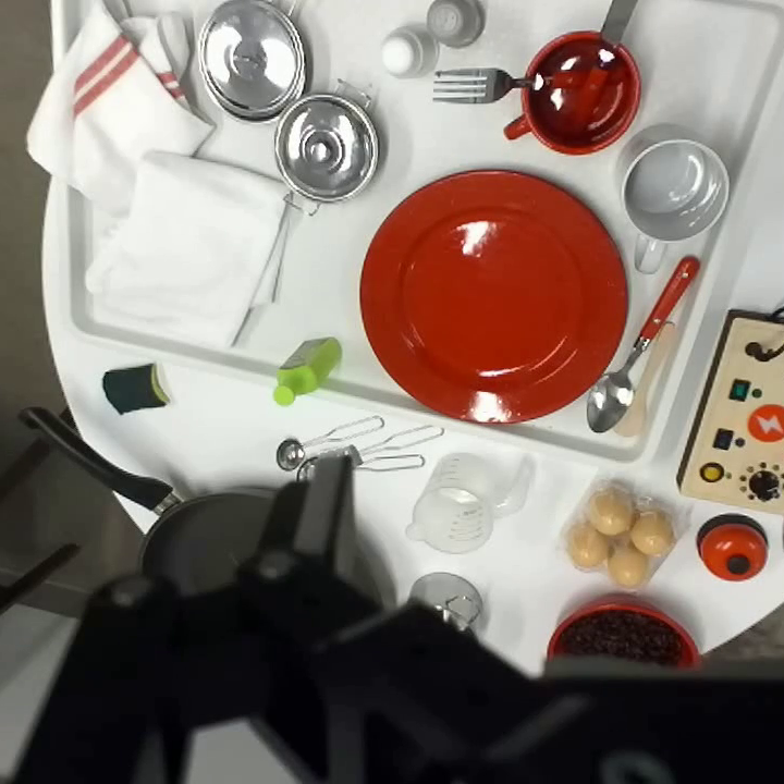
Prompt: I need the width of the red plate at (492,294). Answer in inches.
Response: Maybe 10.2 inches.

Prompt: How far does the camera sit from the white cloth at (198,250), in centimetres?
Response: Close to 79.3 centimetres.

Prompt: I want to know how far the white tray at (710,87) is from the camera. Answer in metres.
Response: Close to 0.660 metres.

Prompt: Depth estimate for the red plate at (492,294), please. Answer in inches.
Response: Estimated at 30.6 inches.

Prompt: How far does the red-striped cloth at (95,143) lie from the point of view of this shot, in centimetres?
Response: About 75.1 centimetres.

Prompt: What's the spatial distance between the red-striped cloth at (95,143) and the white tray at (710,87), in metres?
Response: 0.553 metres or so.

